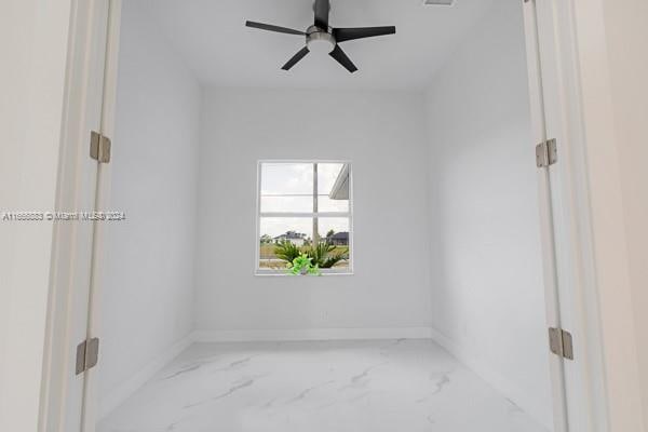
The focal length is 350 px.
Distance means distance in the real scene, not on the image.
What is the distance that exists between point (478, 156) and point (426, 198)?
130cm

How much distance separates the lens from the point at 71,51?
34.0 inches

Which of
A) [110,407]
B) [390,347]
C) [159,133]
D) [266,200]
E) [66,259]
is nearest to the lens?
[66,259]

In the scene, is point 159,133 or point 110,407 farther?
point 159,133

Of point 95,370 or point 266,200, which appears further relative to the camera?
point 266,200

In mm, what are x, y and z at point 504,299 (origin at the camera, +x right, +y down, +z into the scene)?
(1340, 620, 2564)

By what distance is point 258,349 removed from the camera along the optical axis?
11.9ft

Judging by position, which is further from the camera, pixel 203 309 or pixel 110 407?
pixel 203 309

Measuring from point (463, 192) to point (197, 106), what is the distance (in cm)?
308

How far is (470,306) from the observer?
3.13 metres

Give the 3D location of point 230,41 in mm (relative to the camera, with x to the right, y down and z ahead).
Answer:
(-888, -1658, 3289)

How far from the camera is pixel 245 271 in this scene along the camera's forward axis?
404 cm

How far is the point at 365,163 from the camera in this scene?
4.27 meters

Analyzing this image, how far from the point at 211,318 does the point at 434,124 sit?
3.40m

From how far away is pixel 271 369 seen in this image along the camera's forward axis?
3.03 m

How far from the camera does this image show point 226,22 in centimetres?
301

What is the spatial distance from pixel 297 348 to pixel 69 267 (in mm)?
3109

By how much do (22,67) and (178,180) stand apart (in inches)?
107

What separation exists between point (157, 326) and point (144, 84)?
201cm

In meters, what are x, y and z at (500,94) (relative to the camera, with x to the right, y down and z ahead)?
(1.33, -0.92, 2.61)

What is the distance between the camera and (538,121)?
1.07 metres

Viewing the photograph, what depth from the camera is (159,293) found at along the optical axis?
3.03 meters

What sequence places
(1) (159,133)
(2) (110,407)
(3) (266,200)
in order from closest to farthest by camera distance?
(2) (110,407)
(1) (159,133)
(3) (266,200)
